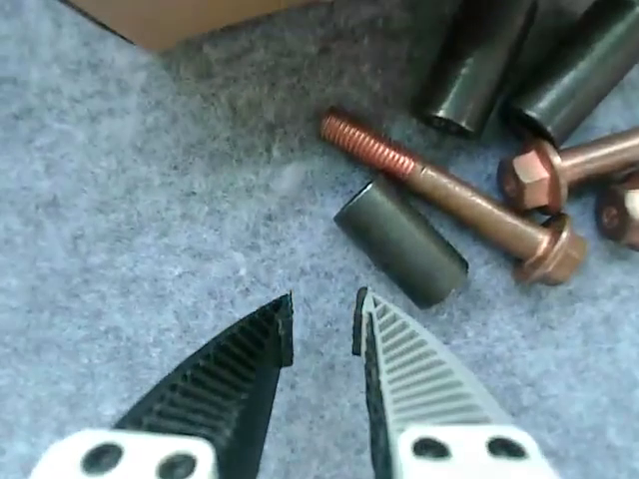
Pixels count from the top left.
(1) Quick one: depth of the long copper bolt located at <449, 195>? Answer in cm. Number only.
Solution: 13.1
(2) Is it more than 30 centimeters from the camera to the loose black sleeve located at <401, 241>?
Solution: No.
(3) Which is further off, the point at <18, 245> or the point at <571, 243>?
Solution: point at <18, 245>
(4) How far would I have to move to get from the loose black sleeve located at <401, 241> to the long copper bolt located at <449, 195> in a straight line? Answer in cm. Number only.
Solution: 2.0
(5) In this image, which is closer: the point at <436, 118> or the point at <150, 328>?
Solution: point at <436, 118>
(6) In this picture, how far from the camera is the point at <49, 72>? Answer in cm. Number only.
Solution: 14.4
(7) Depth of the point at <596, 199> from the viewer? Answer in cm. Number only.
Solution: 13.3
(8) How far is the point at <504, 277> from me, looking through this camera? Answer in cm. Number only.
Solution: 13.8
